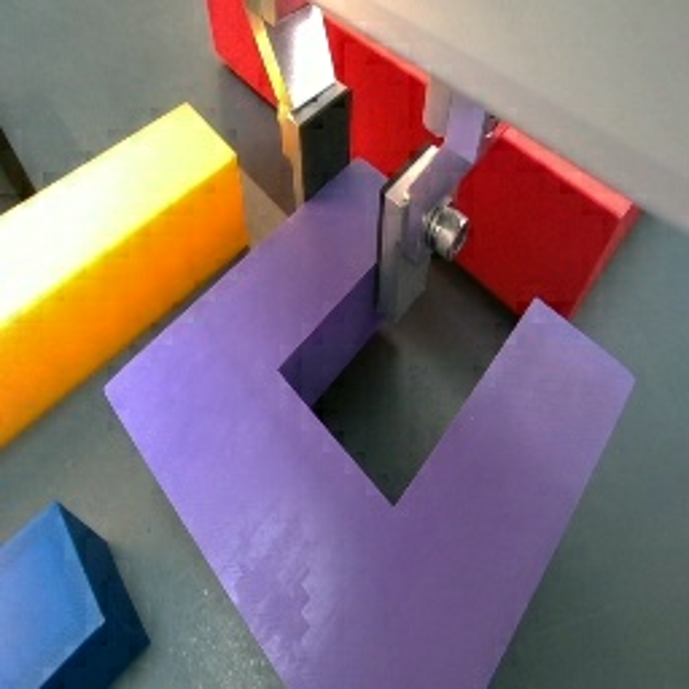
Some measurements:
camera depth of the spot at pixel [316, 558]: 9.7 centimetres.
distance from camera to the spot at pixel [453, 130]: 11.5 centimetres.
depth at the spot at pixel [192, 168]: 16.0 centimetres.
